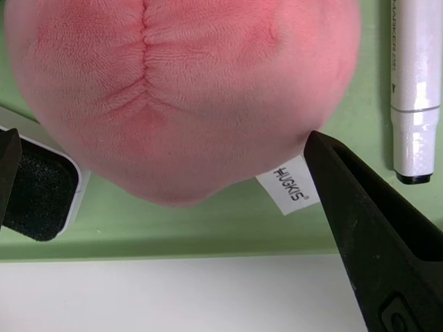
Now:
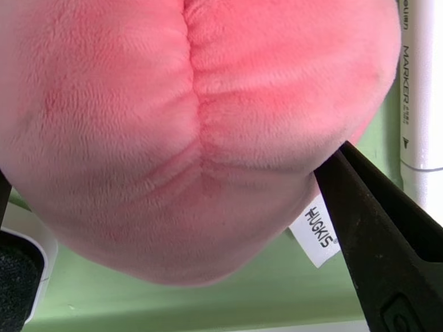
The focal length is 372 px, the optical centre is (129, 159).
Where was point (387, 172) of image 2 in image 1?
[379, 120]
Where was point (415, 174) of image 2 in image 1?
[400, 115]
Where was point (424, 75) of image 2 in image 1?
[408, 24]
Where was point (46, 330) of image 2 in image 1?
[76, 250]
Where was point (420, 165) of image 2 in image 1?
[405, 107]
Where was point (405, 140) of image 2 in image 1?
[393, 86]
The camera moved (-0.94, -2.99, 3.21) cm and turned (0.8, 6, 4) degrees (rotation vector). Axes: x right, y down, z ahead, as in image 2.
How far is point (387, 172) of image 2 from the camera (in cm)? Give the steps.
Same point in image 1: (379, 120)
Lens distortion: small
Corrected for the turn = (379, 120) rotated by (-0.8, -6, -4) degrees = (323, 112)
Parallax in x = 323 − 387 = -64 px
Pixels from centre = 323 − 129 = 194 px
Depth = (focal length × move right − pixels from centre × move ahead) / parallax = (372 × (-0.94) − 194 × 3.21) / (-64) = (-349.68 − 622.74) / (-64) = -972.42 / (-64) = 15.2 cm
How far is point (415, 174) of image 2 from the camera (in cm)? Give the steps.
Same point in image 1: (400, 115)
Lens distortion: small
Corrected for the turn = (400, 115) rotated by (-0.8, -6, -4) degrees = (341, 107)
Parallax in x = 341 − 415 = -74 px
Pixels from centre = 341 − 129 = 212 px
Depth = (focal length × move right − pixels from centre × move ahead) / parallax = (372 × (-0.94) − 212 × 3.21) / (-74) = (-349.68 − 680.52) / (-74) = -1030.2 / (-74) = 13.9 cm
